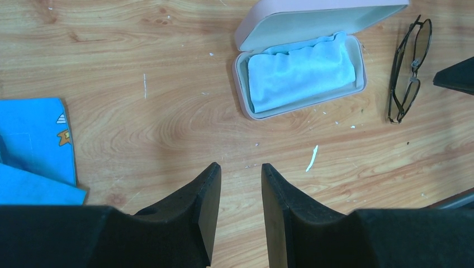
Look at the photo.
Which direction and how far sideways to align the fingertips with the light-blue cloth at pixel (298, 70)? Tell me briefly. From here, 0.060 meters to the right.
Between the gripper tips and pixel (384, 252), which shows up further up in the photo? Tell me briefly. In the photo, the gripper tips appear further up.
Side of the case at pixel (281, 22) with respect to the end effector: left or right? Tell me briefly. Looks like right.
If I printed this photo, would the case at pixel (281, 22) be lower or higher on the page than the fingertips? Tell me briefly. The case at pixel (281, 22) is higher in the photo.
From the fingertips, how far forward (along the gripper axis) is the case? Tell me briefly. About 0.121 meters.
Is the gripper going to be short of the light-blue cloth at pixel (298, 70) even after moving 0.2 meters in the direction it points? No.
